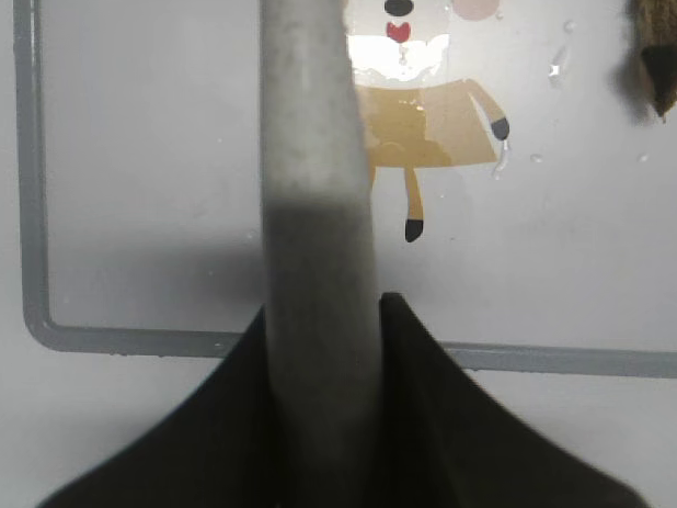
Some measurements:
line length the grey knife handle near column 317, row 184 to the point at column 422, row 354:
34 millimetres.
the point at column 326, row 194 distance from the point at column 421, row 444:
39 millimetres.
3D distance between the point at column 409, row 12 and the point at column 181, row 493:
137 millimetres.
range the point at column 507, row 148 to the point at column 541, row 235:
28 millimetres.
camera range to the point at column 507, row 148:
156 millimetres.
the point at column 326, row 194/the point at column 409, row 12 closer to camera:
The point at column 326, row 194.
